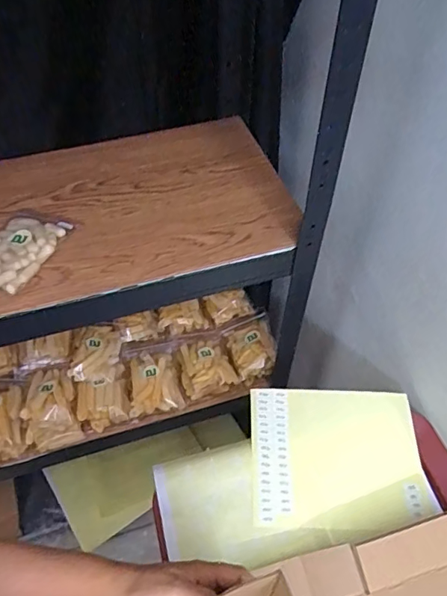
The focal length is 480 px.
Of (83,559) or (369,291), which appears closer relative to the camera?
(83,559)

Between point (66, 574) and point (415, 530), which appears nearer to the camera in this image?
point (66, 574)

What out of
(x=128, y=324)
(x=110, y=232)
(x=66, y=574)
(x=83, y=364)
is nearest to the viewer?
(x=66, y=574)

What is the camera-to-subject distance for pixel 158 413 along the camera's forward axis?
0.817 m

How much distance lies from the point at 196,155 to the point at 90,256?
0.812ft

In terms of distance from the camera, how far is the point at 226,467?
1.960ft

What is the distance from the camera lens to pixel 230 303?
93.1 centimetres

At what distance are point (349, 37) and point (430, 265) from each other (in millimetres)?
282

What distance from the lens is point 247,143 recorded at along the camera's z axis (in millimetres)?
728

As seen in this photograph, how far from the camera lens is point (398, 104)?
54.2 cm

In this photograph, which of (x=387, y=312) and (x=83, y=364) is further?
(x=83, y=364)

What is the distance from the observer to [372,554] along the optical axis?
53.1cm

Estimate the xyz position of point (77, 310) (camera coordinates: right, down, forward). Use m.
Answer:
(-0.172, 0.015, 0.558)

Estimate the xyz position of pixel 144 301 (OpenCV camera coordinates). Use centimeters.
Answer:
(-9.7, 0.4, 58.4)

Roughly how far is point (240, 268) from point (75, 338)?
0.394m

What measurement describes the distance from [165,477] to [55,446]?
29.6 centimetres

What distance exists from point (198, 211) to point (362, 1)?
32.1cm

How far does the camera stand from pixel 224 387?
854 millimetres

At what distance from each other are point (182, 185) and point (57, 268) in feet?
0.702

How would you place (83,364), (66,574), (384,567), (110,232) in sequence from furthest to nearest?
(83,364) → (110,232) → (384,567) → (66,574)

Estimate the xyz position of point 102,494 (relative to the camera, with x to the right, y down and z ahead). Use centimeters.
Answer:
(-28.1, 45.4, 112.1)

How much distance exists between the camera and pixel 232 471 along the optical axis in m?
0.593

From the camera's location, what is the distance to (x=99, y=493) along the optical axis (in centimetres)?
112.1
